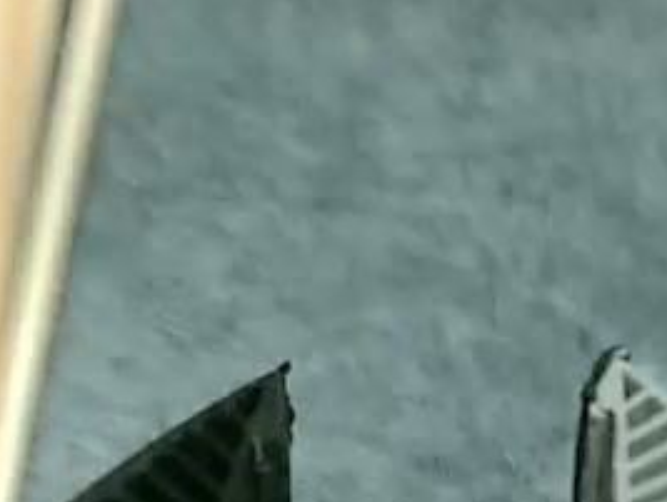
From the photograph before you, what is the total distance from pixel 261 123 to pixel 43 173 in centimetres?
4.1

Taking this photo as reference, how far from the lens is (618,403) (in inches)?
4.81

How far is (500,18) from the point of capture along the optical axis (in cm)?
20.0

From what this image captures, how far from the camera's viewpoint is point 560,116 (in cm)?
20.0

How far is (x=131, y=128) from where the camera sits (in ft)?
0.678

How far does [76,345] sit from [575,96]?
0.102 meters

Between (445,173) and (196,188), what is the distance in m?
0.046

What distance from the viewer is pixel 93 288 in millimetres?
209

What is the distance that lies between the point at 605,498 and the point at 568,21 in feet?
0.366

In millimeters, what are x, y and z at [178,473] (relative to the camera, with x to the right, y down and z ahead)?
(-16, 23, 116)

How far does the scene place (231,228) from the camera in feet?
0.676

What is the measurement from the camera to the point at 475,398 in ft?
0.668

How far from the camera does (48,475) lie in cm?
21.2

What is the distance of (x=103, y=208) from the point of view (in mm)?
208

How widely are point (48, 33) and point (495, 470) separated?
0.371 ft

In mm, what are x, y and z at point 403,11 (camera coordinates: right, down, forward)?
(13, -43, 201)

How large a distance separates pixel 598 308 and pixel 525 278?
1.4 centimetres

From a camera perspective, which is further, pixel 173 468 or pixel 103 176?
pixel 103 176

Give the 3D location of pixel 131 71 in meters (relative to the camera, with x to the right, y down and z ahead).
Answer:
(-0.037, -0.033, 0.206)

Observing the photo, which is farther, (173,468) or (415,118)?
(415,118)

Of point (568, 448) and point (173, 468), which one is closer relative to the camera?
point (173, 468)
